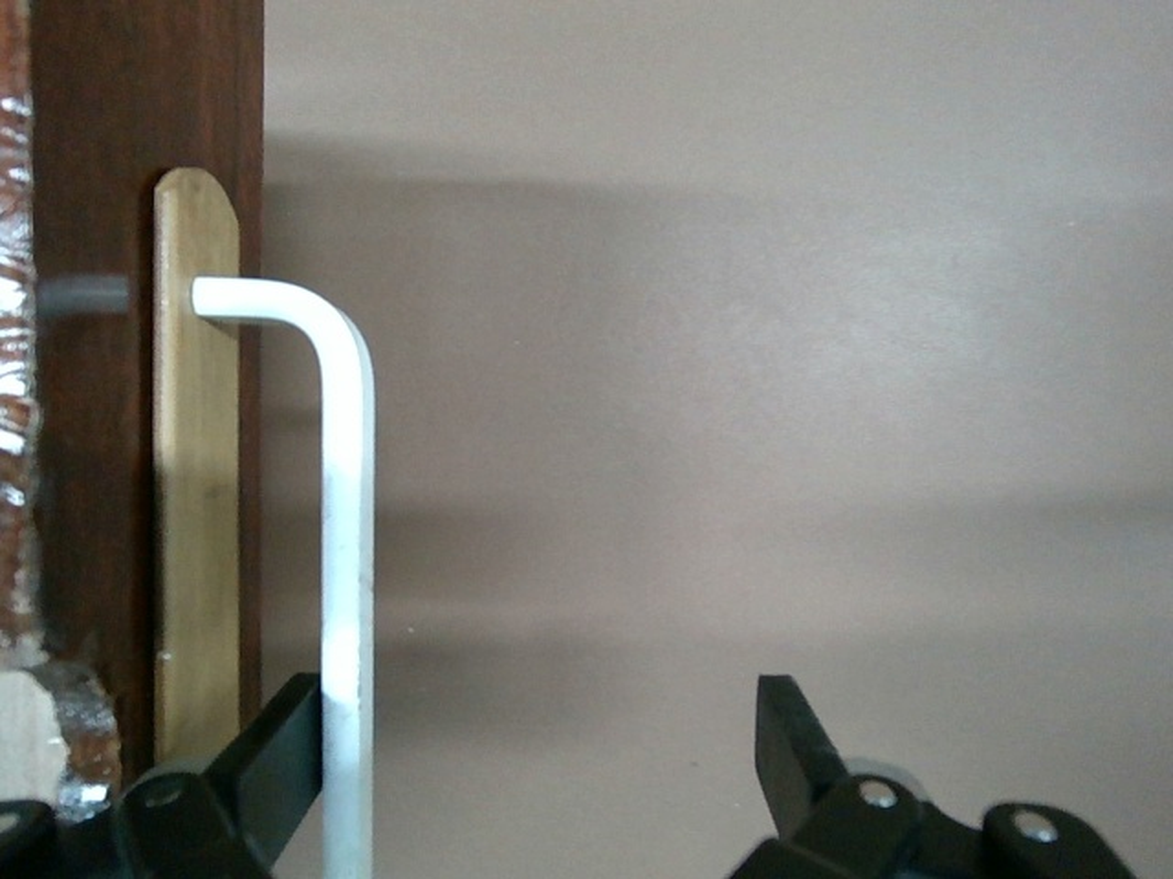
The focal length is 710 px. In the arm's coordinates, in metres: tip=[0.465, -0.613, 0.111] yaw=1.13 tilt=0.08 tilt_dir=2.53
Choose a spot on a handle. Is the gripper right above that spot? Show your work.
Handle: at (343, 550)
Where the gripper would land: (563, 598)
Gap right in the image ≈ -0.036 m
Gap up in the image ≈ 0.044 m
Image right, in the arm's axes = (cos(yaw), sin(yaw)) = (cos(1.13), sin(1.13)) = (0.427, 0.904)
Image up, in the arm's axes = (-sin(yaw), cos(yaw)) = (-0.904, 0.427)
Move = gap right * image right + gap up * image up = -0.036 * (0.427, 0.904) + 0.044 * (-0.904, 0.427) = (-0.055, -0.014) m
Goal = tip + move = (0.465, -0.613) + (-0.055, -0.014) = (0.410, -0.627) m
Distance to move = sqrt((-0.055)^2 + (-0.014)^2) = 0.057 m
Lined up (within 0.02 m)? 0.057 >= 0.02, so no
